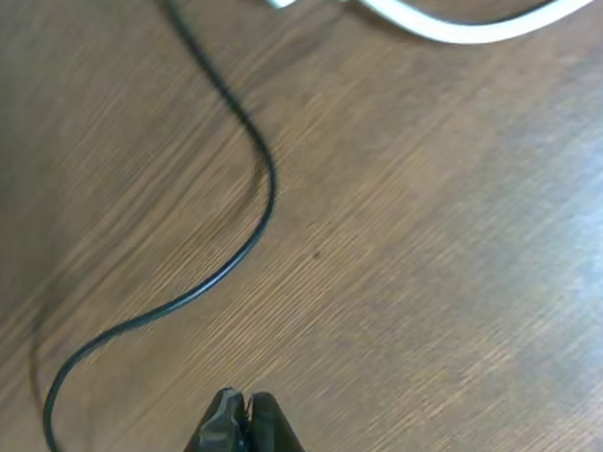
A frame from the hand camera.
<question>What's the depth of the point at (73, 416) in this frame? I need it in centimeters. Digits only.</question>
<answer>31.4</answer>
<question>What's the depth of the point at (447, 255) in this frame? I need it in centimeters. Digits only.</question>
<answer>27.5</answer>
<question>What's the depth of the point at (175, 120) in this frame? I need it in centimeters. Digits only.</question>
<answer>28.7</answer>
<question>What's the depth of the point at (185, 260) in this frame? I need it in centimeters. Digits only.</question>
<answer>29.4</answer>
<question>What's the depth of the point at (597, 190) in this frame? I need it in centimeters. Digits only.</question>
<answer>26.3</answer>
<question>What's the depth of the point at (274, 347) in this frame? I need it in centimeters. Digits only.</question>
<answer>29.2</answer>
